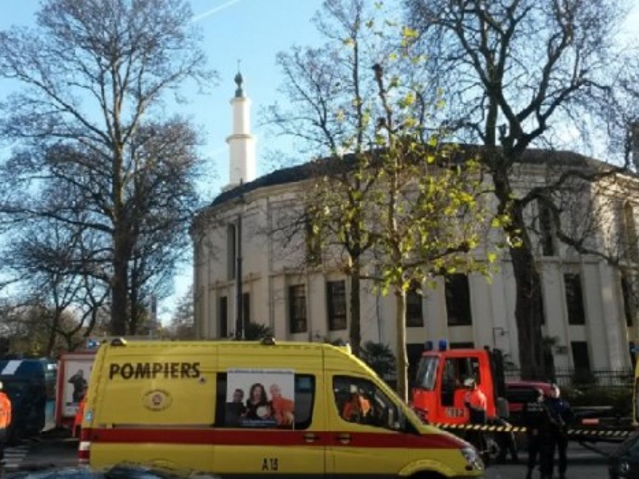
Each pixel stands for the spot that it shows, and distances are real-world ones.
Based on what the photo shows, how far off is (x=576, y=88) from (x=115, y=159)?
64.7 feet

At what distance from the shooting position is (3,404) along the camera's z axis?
1416 cm

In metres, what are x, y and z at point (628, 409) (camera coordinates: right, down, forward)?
(10.28, 5.67, 25.15)

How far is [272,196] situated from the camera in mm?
49164

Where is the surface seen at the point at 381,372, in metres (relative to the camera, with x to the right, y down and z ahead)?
(3.09, 6.72, 37.50)

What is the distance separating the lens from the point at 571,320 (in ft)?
149

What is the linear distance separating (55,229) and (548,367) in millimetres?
26969

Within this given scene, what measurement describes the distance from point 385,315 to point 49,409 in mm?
24231

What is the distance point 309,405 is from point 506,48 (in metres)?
22.6

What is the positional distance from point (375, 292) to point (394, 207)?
9.08 ft

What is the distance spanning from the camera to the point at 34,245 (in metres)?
30.9

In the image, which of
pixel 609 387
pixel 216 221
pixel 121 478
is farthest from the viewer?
pixel 216 221

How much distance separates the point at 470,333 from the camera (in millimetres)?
43968

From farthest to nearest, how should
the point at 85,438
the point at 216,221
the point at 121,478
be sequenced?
the point at 216,221, the point at 85,438, the point at 121,478

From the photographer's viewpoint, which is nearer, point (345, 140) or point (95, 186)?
point (345, 140)

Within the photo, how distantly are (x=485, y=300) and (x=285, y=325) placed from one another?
12615 millimetres

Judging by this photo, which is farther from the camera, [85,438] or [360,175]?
[360,175]

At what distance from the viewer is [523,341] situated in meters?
28.6

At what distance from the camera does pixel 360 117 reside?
19.0m

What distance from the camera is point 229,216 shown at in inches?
1908

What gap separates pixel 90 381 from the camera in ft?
30.2

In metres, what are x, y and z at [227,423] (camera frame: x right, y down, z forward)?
(-1.13, 2.27, 9.12)

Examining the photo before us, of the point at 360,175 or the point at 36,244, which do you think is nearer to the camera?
the point at 360,175
